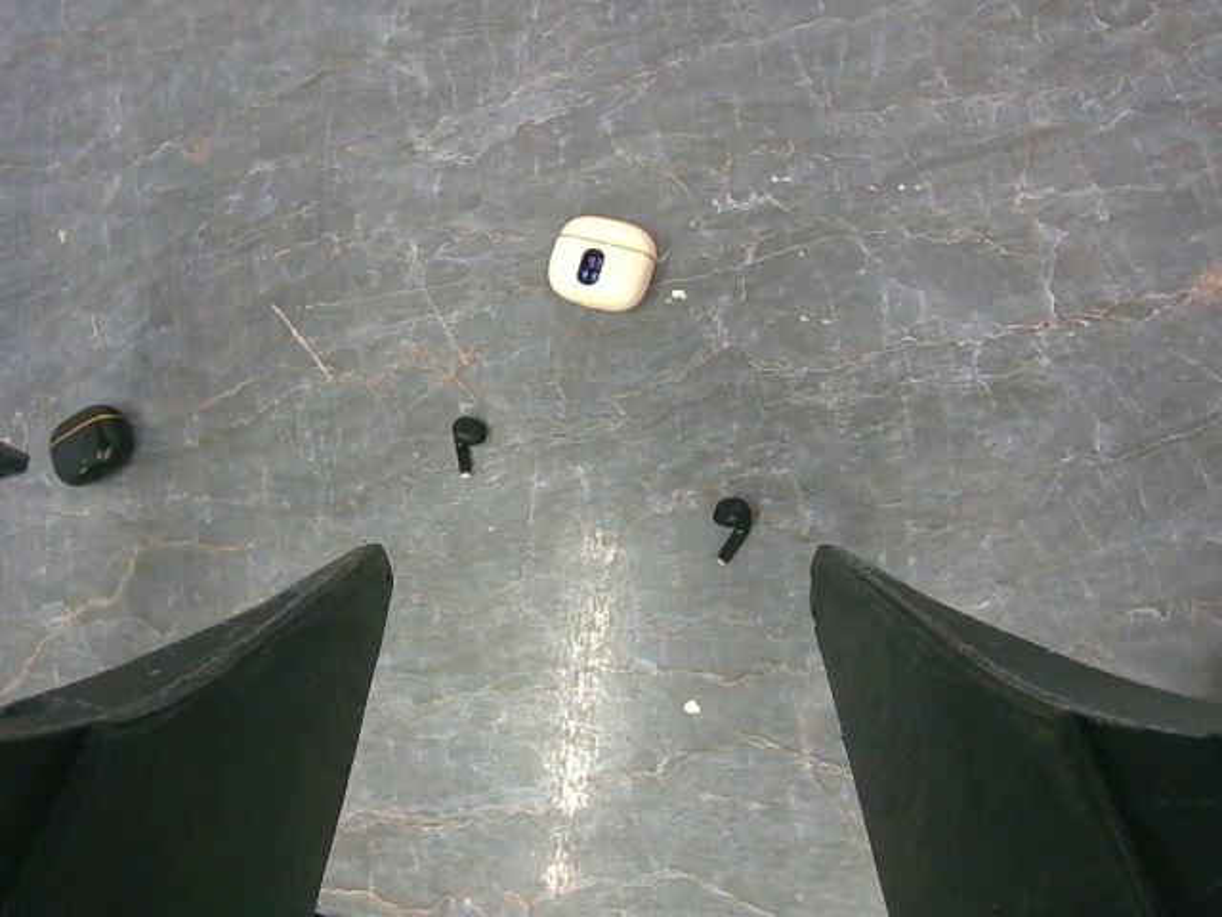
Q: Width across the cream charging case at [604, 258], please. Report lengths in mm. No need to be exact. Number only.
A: 52
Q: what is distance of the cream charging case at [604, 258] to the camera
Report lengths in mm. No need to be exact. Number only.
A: 370
